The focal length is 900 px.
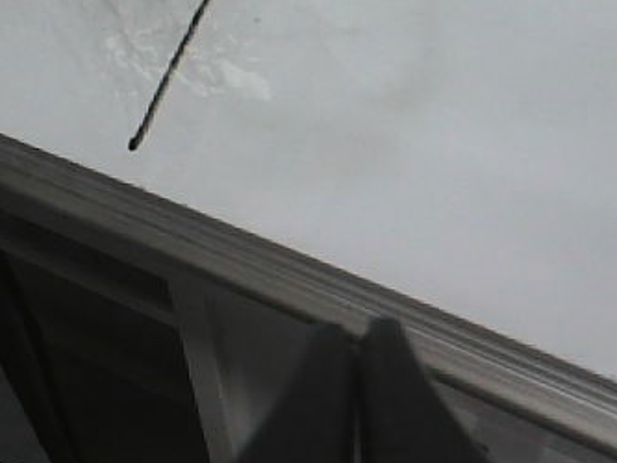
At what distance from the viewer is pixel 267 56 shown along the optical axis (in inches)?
11.69

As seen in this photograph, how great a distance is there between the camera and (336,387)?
0.10m

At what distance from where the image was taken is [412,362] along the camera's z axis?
3.95 inches

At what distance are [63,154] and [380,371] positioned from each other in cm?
26.1

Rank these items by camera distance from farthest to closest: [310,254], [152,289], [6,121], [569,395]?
[152,289] > [6,121] > [310,254] > [569,395]

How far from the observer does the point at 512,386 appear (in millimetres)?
265

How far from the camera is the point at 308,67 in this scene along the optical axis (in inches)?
11.44

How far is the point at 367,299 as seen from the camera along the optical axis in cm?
28.6

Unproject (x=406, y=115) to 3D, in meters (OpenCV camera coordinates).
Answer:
(0.030, -0.036, 0.276)

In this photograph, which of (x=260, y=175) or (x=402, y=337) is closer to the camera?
(x=402, y=337)

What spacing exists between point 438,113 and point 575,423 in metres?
0.10

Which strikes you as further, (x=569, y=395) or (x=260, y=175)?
(x=260, y=175)

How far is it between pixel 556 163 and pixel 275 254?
9.7 centimetres

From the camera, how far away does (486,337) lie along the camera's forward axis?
270mm

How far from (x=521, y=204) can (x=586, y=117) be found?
0.03 meters

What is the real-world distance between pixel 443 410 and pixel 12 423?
1.961 ft

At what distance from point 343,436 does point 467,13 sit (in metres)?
0.20

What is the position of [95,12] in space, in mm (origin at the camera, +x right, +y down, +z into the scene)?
(-77, -79, 327)

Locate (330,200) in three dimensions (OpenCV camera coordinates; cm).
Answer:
(0.7, -1.0, 29.0)

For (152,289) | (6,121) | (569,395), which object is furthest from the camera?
(152,289)

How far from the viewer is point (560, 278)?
259 millimetres

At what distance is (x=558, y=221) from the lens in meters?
0.26
